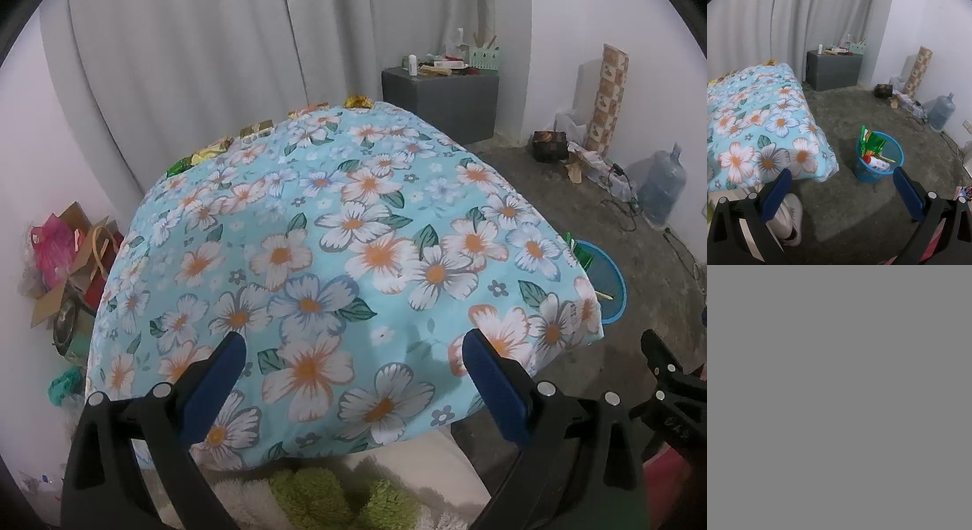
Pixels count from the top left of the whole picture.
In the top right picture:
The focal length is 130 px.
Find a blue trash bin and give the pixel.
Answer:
(895, 165)

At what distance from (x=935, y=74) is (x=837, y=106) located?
1314 mm

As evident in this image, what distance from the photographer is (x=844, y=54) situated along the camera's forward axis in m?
1.201

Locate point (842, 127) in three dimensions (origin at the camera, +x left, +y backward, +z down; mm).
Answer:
(-23, -995, -38)

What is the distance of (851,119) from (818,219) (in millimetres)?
811

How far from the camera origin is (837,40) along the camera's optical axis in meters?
1.272

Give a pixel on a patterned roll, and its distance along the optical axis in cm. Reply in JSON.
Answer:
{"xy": [917, 71], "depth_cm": 119.5}

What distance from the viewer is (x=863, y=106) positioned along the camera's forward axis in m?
1.247

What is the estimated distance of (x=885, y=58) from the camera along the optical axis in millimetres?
1291

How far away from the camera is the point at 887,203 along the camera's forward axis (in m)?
0.630

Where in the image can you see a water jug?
(941, 112)

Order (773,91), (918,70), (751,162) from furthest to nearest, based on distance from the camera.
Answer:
(918,70) → (773,91) → (751,162)

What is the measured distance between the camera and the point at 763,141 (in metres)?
0.198

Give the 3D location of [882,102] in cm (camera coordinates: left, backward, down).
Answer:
(-49.8, -138.6, -35.2)

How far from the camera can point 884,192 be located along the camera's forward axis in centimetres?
68.0

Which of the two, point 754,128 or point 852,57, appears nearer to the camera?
point 754,128

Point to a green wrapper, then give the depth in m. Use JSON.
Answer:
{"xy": [872, 142], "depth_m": 0.668}

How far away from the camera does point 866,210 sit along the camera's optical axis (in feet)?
1.961

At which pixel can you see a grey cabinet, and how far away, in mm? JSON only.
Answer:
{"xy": [834, 69], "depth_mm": 1234}

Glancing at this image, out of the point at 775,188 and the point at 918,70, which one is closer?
the point at 775,188

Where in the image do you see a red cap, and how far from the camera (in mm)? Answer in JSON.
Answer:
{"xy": [867, 159], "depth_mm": 580}

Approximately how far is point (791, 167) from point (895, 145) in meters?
0.601

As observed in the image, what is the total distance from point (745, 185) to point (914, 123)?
144.5 cm
